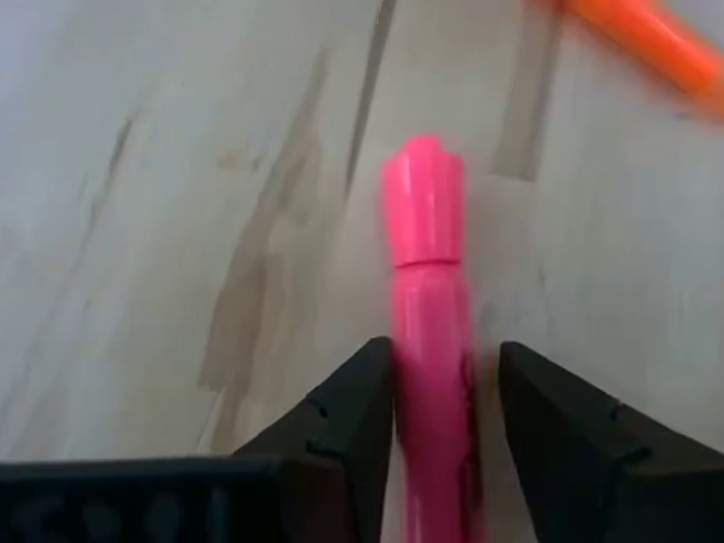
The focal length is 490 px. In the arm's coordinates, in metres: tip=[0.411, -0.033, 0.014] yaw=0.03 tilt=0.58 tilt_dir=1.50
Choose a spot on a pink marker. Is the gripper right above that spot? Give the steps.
Pink marker: pixel (429, 287)
Where the gripper would land: (452, 361)
Offset right in the picture ~ -0.007 m
Offset up in the picture ~ 0.014 m
Picture right, in the arm's axes = (cos(yaw), sin(yaw)) = (cos(0.03), sin(0.03)) = (1.000, 0.030)
Picture up, in the arm's axes = (-sin(yaw), cos(yaw)) = (-0.030, 1.000)
Move = offset right * picture right + offset up * picture up = -0.007 * (1.000, 0.030) + 0.014 * (-0.030, 1.000) = (-0.007, 0.014) m
New position = tip + move = (0.411, -0.033) + (-0.007, 0.014) = (0.404, -0.019) m
Length of the move = sqrt((-0.007)**2 + 0.014**2) = 0.016 m
Lined up (within 0.02 m)? 0.016 < 0.02, so yes
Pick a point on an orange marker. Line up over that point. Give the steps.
Orange marker: pixel (661, 46)
Where the gripper would land: (452, 361)
Offset right in the picture ~ 0.052 m
Offset up in the picture ~ 0.075 m
Picture right, in the arm's axes = (cos(yaw), sin(yaw)) = (cos(0.03), sin(0.03)) = (1.000, 0.030)
Picture up, in the arm's axes = (-sin(yaw), cos(yaw)) = (-0.030, 1.000)
Move = offset right * picture right + offset up * picture up = 0.052 * (1.000, 0.030) + 0.075 * (-0.030, 1.000) = (0.050, 0.077) m
New position = tip + move = (0.411, -0.033) + (0.050, 0.077) = (0.461, 0.044) m
Length of the move = sqrt(0.050**2 + 0.077**2) = 0.092 m
Lined up already (within 0.02 m)? 0.092 >= 0.02, so no
